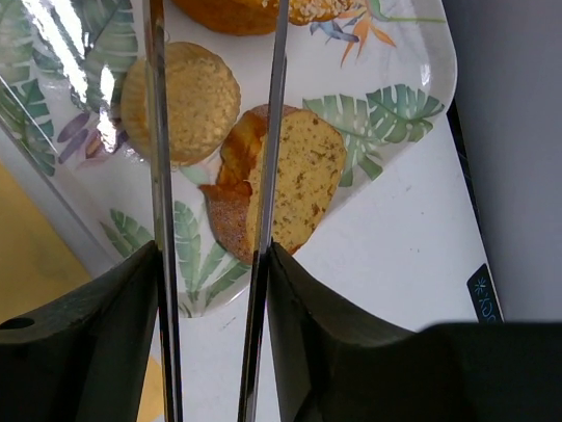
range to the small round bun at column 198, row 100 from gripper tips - 9.6 centimetres
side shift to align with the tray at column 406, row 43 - right 14.4 centimetres
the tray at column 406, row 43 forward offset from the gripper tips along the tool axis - 22.0 centimetres
